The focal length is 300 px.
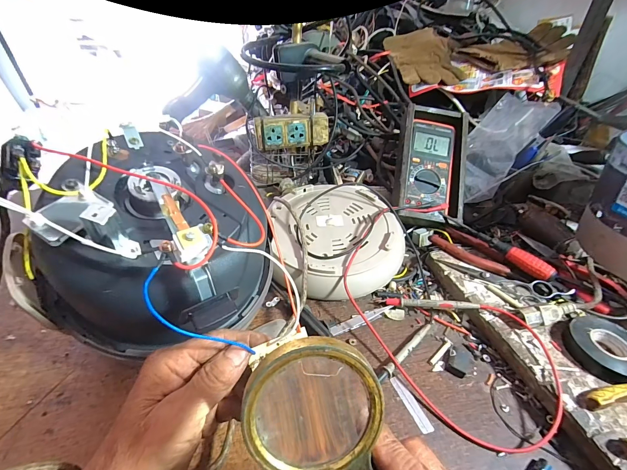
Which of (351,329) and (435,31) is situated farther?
(435,31)

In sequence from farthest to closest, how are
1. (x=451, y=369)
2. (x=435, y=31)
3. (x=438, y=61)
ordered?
(x=435, y=31) → (x=438, y=61) → (x=451, y=369)

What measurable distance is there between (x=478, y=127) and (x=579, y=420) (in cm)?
51.4

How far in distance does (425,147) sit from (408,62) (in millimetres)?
316

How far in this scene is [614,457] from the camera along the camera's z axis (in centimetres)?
25.8

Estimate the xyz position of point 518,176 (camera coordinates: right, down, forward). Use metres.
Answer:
(0.385, -0.110, 0.568)

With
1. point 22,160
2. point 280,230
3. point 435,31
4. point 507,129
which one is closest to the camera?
point 22,160

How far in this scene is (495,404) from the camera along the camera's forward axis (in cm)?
31.9

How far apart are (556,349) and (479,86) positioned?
54.5 centimetres

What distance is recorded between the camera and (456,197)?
19.85 inches

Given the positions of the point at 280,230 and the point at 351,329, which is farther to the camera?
the point at 280,230

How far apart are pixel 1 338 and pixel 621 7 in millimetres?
1293

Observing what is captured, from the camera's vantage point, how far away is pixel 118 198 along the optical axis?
255 millimetres

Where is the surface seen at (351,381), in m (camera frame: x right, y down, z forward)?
(0.019, 0.073, 0.150)

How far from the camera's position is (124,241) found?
223 millimetres

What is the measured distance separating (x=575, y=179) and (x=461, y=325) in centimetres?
37.9

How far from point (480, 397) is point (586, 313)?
0.587 ft

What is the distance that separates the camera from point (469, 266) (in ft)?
1.442

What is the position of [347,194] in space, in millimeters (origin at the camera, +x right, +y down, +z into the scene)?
(57, -69, 515)

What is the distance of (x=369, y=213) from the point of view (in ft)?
1.571

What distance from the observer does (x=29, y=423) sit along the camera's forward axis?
27.1 centimetres

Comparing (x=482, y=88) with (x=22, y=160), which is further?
(x=482, y=88)

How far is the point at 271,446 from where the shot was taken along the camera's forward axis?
146mm
